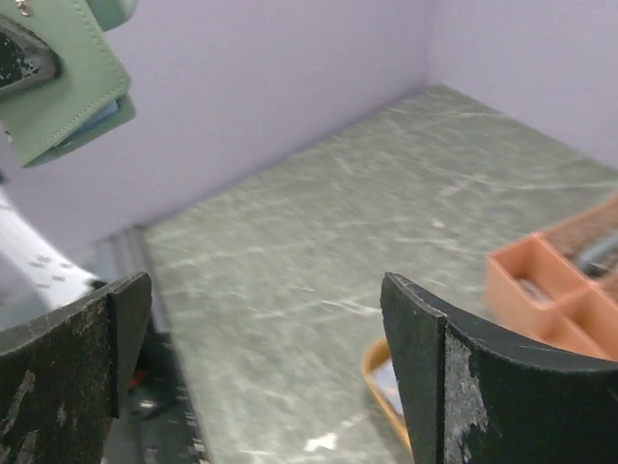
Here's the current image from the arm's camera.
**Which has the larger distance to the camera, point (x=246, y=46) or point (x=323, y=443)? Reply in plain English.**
The more distant is point (x=246, y=46).

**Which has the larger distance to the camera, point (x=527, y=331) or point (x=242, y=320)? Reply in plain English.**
The more distant is point (x=242, y=320).

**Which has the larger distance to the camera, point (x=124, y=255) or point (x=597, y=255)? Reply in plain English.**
The more distant is point (x=124, y=255).

